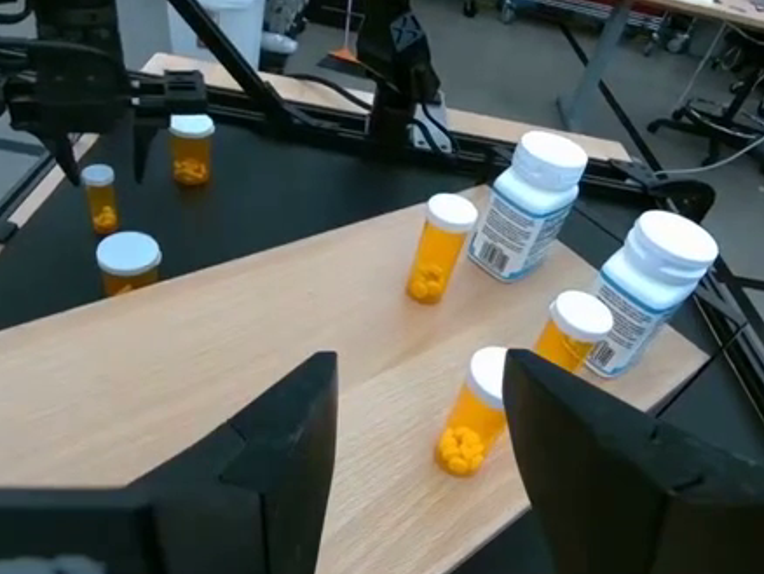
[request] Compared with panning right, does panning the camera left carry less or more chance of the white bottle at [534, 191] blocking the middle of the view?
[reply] less
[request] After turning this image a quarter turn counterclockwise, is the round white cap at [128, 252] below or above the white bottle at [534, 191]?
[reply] below
